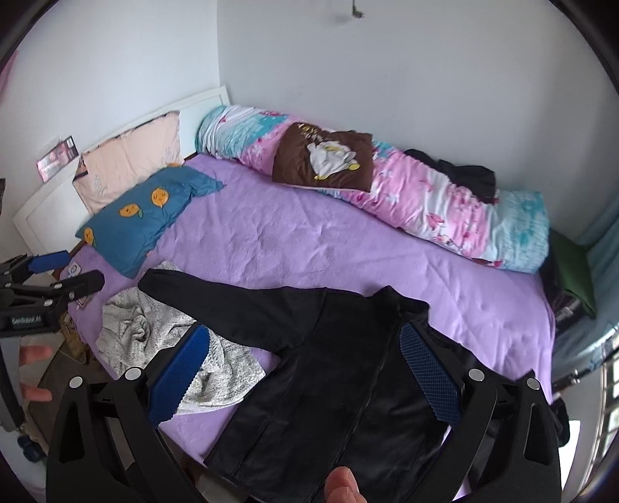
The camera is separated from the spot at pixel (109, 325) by 20 in.
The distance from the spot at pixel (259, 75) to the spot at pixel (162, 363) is 62 in.
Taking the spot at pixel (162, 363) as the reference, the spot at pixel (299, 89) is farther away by 41 in.
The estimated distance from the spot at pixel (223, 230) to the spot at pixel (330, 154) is 22 in.
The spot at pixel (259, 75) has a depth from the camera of 44 in.
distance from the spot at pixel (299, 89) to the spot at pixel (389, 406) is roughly 59 in
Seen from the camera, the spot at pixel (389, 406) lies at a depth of 20 in.
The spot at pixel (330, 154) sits 37 in from the camera.
